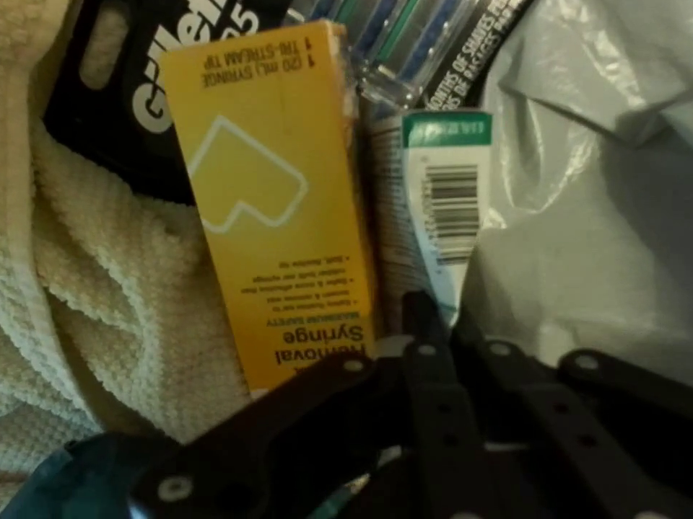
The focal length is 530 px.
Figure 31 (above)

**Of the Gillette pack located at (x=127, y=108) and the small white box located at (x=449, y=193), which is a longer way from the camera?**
The Gillette pack.

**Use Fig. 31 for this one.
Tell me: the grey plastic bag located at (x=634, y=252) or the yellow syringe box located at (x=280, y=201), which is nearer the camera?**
The yellow syringe box.

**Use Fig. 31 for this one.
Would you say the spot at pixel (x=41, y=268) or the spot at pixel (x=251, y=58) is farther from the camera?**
The spot at pixel (x=41, y=268).

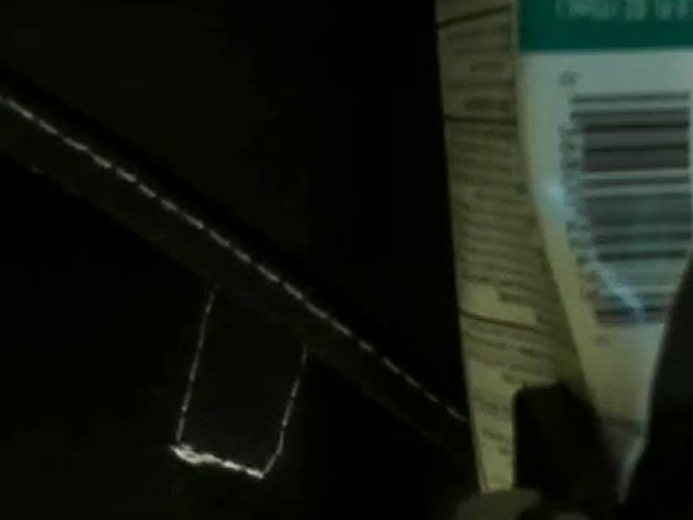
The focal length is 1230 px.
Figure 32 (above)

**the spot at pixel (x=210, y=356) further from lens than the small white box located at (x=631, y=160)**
Yes.

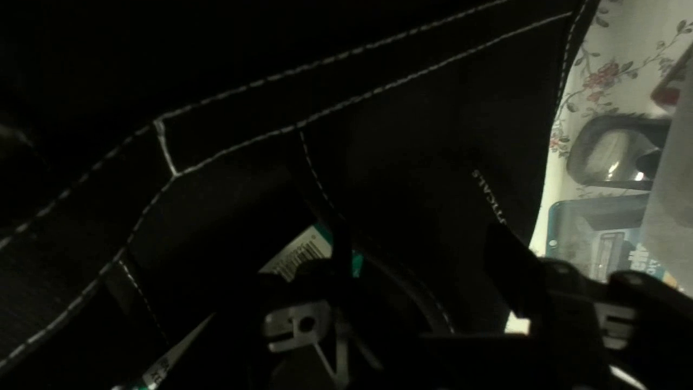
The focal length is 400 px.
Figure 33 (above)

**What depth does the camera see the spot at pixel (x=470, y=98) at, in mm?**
199 millimetres.

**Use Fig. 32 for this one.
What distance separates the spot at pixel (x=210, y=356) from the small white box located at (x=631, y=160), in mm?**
125 millimetres.

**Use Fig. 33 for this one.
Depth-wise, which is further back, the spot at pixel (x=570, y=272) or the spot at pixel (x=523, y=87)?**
The spot at pixel (x=523, y=87).

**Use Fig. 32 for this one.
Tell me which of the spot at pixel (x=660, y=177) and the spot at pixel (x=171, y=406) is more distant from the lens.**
The spot at pixel (x=171, y=406).

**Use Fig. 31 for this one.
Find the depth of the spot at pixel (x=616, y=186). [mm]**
175 millimetres.

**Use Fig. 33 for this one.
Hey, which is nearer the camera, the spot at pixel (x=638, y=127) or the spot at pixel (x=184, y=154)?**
The spot at pixel (x=184, y=154).

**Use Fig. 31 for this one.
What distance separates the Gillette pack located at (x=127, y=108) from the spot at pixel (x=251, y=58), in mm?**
82 millimetres.

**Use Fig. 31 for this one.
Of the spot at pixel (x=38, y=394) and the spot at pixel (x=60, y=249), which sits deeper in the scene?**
The spot at pixel (x=38, y=394).

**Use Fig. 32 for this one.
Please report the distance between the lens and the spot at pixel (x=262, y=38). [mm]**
193 millimetres.

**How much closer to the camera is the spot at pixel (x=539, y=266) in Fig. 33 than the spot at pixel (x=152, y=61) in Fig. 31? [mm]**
58 millimetres.

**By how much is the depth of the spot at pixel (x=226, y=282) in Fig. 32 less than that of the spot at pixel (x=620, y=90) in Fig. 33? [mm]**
95 millimetres.

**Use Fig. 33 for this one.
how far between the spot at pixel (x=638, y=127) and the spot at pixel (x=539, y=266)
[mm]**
264 millimetres.

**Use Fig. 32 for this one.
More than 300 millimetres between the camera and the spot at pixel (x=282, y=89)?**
No.

